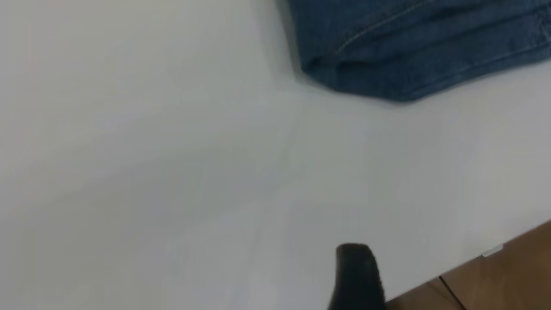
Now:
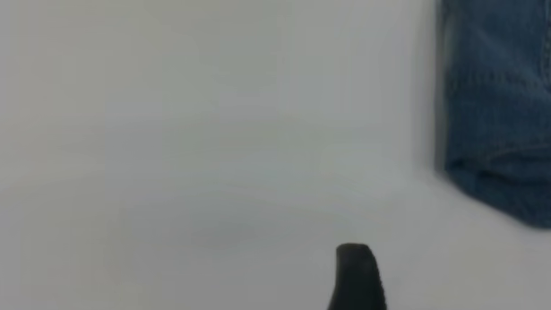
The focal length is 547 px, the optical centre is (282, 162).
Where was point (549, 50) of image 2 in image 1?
out of view
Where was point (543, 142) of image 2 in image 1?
[390, 15]
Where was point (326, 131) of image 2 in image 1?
[170, 67]
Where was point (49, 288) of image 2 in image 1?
out of view
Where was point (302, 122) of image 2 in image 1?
[140, 65]
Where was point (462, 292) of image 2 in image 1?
[351, 191]
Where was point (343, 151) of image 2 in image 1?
[195, 85]
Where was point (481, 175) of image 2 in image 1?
[340, 66]
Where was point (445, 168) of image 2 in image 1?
[303, 70]
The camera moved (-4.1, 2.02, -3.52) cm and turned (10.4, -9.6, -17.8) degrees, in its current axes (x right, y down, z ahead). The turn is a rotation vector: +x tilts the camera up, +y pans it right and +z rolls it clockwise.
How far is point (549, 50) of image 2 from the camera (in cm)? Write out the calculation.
In image 1: out of view, so can't triangulate
Depth ≈ 51.3 cm
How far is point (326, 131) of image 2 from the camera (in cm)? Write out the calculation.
In image 1: (170, 67)
Lens distortion: small
With the camera's turn undone = (170, 67) rotated by (-10.4, 9.6, 17.8) degrees = (281, 152)
Shift in x = 281 − 326 = -45 px
Pixels from centre = 281 − 282 = -1 px
Depth = (focal length × move right − pixels from centre × move ahead) / shift = (547 × (-4.1) − (-1) × (-3.52)) / (-45) = (-2242.7 − 3.52) / (-45) = -2246.22 / (-45) = 49.9 cm
